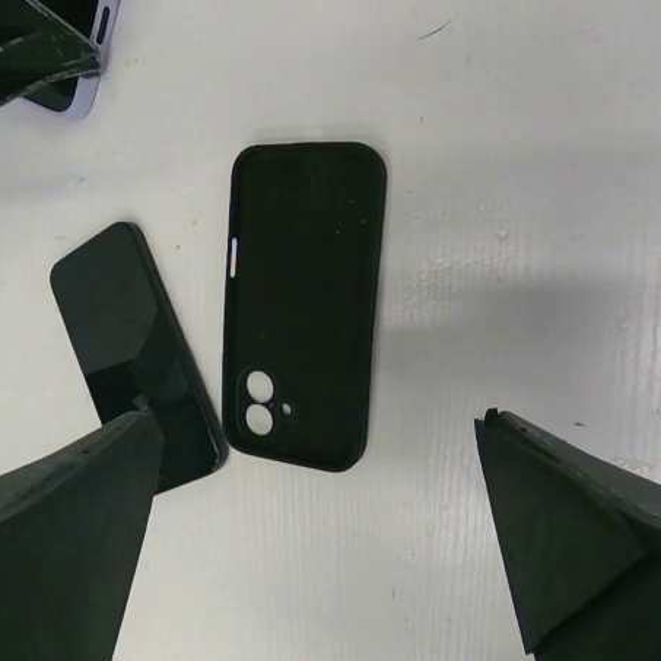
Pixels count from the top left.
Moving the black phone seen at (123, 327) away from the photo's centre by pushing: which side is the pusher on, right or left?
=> right
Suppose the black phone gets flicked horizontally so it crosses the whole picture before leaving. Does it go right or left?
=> right
